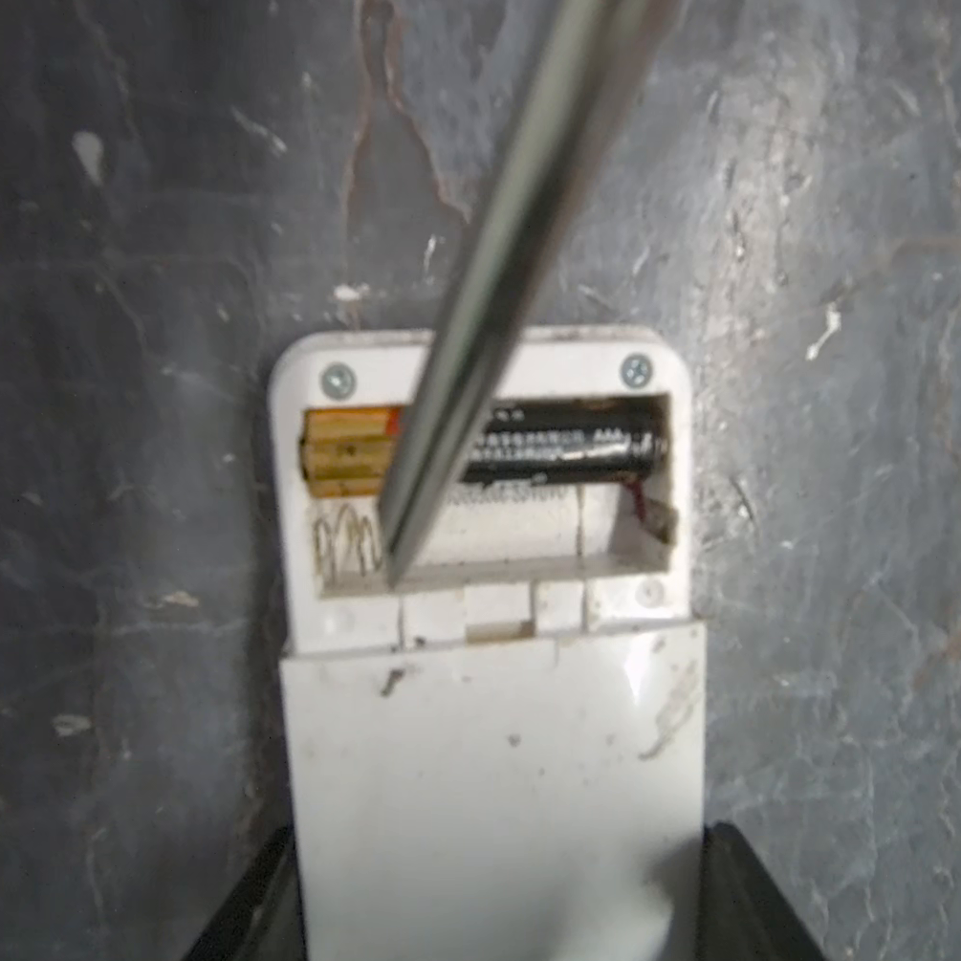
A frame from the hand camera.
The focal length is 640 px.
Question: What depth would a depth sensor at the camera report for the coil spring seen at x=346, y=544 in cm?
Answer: approximately 7.8 centimeters

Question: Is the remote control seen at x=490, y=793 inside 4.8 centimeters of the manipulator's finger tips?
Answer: yes

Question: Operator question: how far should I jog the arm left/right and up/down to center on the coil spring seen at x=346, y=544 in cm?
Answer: 1.8 centimeters to the left, 4.8 centimeters up

